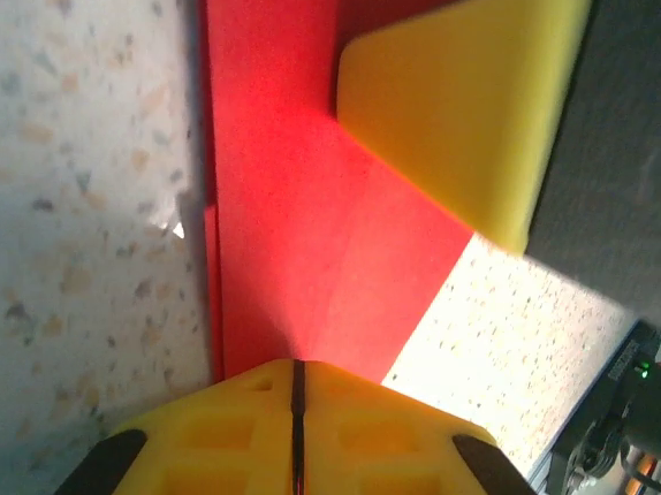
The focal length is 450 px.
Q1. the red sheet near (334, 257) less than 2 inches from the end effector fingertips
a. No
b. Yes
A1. b

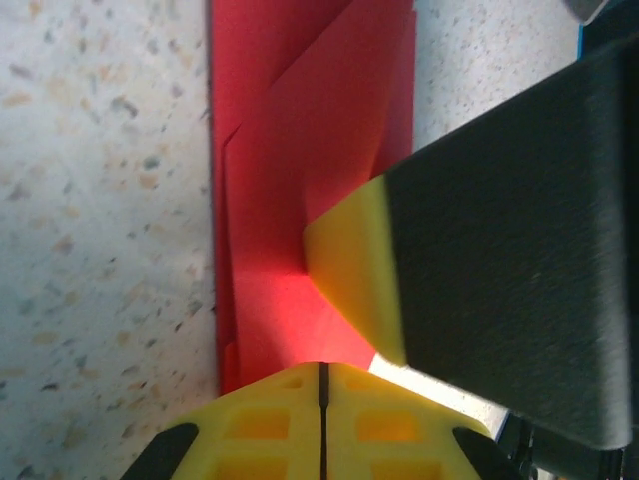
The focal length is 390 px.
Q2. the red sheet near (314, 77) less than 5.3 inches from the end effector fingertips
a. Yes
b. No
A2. a

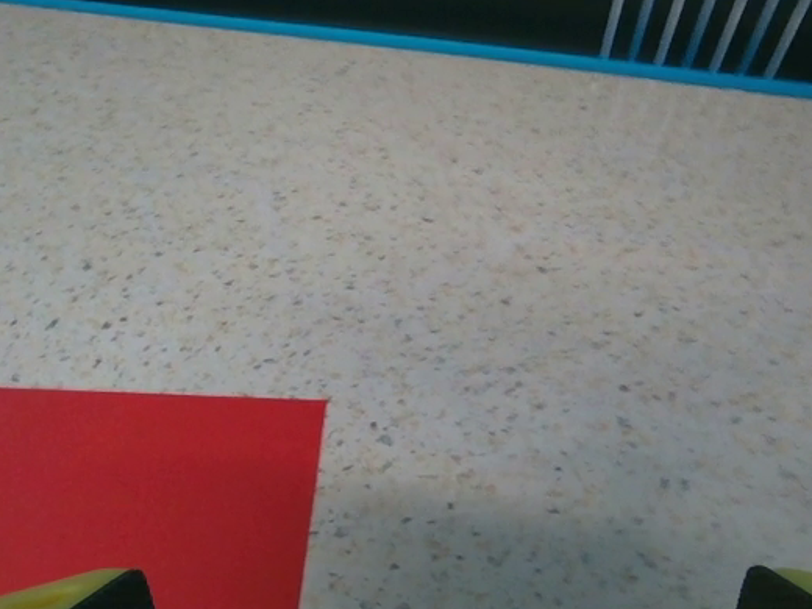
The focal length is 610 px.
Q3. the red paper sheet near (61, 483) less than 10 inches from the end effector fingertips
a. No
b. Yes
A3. b

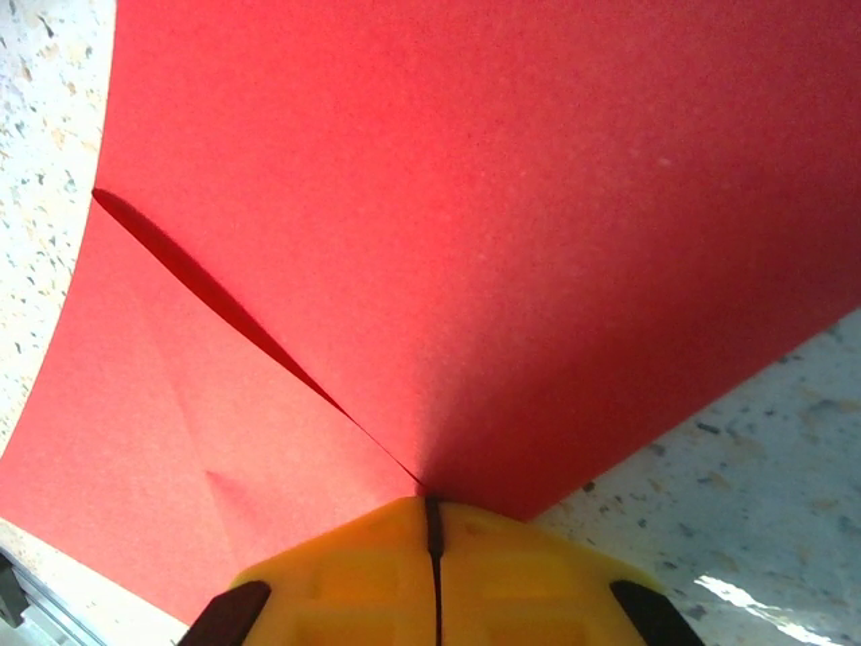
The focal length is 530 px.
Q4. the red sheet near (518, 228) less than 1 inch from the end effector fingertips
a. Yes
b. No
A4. b

